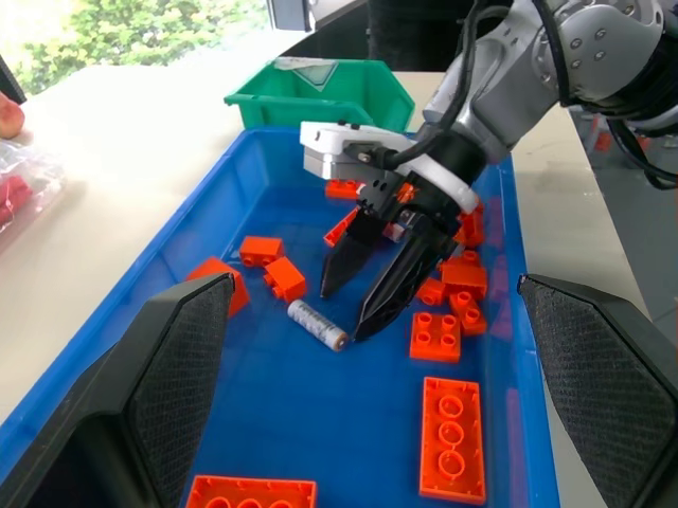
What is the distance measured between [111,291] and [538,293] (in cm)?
22.0

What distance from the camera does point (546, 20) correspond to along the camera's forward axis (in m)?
0.20

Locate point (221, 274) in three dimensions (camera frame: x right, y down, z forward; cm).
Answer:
(-2.7, 0.3, 9.7)

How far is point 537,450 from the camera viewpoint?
0.522 ft

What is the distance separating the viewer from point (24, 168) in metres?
0.41

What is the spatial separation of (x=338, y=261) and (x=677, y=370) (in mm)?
231

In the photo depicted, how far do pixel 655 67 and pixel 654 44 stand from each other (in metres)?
0.01

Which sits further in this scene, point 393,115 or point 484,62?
point 393,115

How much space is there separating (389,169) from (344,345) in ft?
0.36

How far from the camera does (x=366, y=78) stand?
462 millimetres

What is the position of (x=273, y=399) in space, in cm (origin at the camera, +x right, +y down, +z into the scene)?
(-3.7, 8.1, 24.1)

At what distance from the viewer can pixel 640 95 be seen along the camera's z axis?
228 mm

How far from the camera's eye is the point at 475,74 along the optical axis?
23.2 cm

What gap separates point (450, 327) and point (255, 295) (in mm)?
135

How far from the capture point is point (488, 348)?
24.8 centimetres

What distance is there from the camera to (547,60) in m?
0.21

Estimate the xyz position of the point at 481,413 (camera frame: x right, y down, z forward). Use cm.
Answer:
(7.6, 8.2, 22.2)

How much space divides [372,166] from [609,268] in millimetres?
209

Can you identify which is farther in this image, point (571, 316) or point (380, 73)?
point (380, 73)

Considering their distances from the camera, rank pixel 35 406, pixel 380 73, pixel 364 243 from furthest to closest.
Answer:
1. pixel 380 73
2. pixel 364 243
3. pixel 35 406

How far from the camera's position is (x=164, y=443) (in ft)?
0.21

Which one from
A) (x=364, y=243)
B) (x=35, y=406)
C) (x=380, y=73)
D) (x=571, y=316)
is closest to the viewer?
(x=571, y=316)

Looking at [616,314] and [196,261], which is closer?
[616,314]
